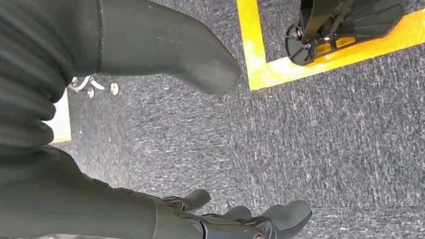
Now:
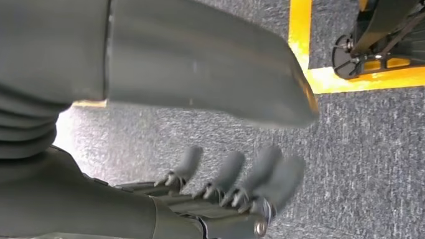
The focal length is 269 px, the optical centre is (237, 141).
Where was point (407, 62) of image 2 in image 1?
[353, 39]
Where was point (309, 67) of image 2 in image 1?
[267, 60]
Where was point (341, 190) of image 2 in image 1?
[320, 169]
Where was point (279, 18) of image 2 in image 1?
[229, 20]
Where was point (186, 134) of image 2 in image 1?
[161, 149]
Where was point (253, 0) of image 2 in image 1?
[201, 7]
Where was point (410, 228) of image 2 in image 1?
[388, 188]
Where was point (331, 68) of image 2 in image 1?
[287, 58]
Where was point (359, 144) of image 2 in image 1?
[327, 122]
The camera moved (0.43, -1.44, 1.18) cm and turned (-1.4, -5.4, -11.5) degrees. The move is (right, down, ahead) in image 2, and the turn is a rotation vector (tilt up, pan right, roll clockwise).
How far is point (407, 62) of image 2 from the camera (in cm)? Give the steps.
Match in image 1: (353, 39)
Lens distortion: small
Corrected for the turn = (353, 39) rotated by (1.4, 5.4, 11.5) degrees = (406, 55)
Shift in y = 55 − 62 = -7 px, too small to triangulate
Depth ≈ 45.9 cm
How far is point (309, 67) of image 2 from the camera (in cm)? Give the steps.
Match in image 1: (267, 60)
Lens distortion: small
Corrected for the turn = (267, 60) rotated by (1.4, 5.4, 11.5) degrees = (310, 62)
Shift in y = 62 − 67 = -5 px, too small to triangulate
Depth ≈ 60.2 cm
